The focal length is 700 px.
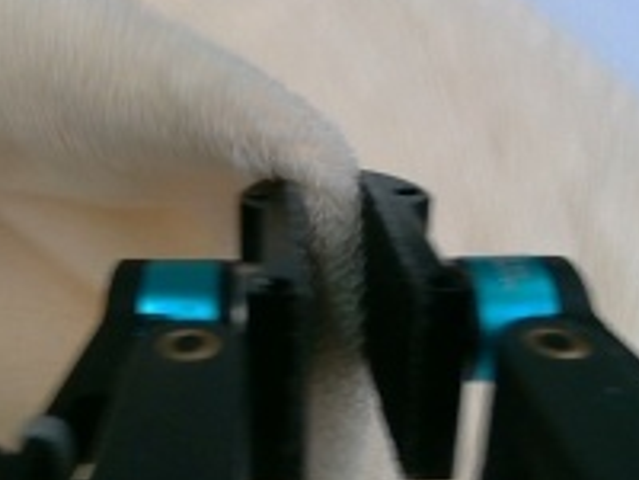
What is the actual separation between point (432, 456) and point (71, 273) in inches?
5.35

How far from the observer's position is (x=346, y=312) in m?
0.100

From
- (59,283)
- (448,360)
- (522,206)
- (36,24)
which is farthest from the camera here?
(522,206)

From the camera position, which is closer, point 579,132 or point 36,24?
point 36,24

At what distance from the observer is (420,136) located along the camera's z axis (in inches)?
9.78

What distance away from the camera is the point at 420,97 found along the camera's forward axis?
0.837 ft

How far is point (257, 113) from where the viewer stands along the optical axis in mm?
101

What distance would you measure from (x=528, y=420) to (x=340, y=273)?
0.140ft

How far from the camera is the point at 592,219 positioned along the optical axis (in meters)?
0.248

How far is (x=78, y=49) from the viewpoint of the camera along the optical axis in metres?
0.109

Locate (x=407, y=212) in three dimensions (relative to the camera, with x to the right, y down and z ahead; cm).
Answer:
(1.1, -0.4, 9.4)

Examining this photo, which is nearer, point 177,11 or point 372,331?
point 372,331

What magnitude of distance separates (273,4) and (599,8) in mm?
136

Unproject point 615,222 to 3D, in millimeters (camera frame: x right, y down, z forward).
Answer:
(101, -6, 249)

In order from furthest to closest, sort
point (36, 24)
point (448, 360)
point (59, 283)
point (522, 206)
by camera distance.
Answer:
point (522, 206) → point (59, 283) → point (36, 24) → point (448, 360)

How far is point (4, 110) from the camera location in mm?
118

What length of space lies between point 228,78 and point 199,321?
44 millimetres

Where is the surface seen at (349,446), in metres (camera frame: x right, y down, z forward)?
(0.004, 0.030, 0.105)

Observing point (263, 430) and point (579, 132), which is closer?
point (263, 430)

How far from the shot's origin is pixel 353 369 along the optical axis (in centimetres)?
10.2

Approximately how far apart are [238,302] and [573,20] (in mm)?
255

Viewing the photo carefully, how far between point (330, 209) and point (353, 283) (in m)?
0.011

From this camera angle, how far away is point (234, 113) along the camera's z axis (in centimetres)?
10.2
